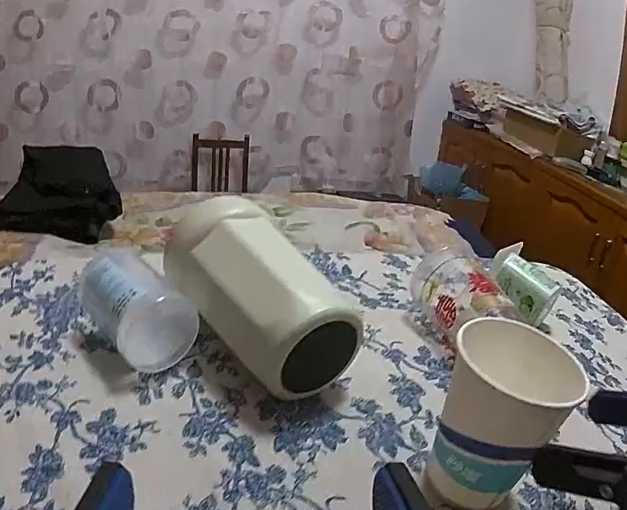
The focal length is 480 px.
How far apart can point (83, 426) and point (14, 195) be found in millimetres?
1070

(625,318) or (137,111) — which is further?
(137,111)

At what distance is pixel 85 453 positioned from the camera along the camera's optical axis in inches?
8.49

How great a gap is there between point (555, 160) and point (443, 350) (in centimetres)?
161.5

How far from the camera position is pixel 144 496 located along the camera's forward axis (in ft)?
0.650

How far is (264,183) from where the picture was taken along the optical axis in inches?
86.98

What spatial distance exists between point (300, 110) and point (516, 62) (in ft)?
3.995

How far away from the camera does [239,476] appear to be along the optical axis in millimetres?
221

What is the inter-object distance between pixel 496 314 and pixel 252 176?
1.947 meters

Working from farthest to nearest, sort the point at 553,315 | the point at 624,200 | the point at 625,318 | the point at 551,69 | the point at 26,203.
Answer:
1. the point at 551,69
2. the point at 624,200
3. the point at 625,318
4. the point at 26,203
5. the point at 553,315

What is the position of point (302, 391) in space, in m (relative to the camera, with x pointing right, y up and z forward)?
(-0.006, -0.080, 0.275)

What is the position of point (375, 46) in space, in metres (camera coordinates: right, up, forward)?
(0.297, 0.962, 2.044)

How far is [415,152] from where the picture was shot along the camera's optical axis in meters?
2.360

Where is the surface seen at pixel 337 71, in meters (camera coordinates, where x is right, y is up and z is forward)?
(0.124, 0.834, 2.063)

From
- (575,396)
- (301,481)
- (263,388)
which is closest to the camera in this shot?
(575,396)

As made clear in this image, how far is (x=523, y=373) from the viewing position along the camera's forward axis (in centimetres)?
22.9

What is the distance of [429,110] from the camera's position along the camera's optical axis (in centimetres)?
228.0

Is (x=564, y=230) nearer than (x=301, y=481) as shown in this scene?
No

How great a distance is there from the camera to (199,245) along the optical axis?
1.010 feet

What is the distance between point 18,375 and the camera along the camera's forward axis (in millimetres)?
261

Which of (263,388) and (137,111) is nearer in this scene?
(263,388)
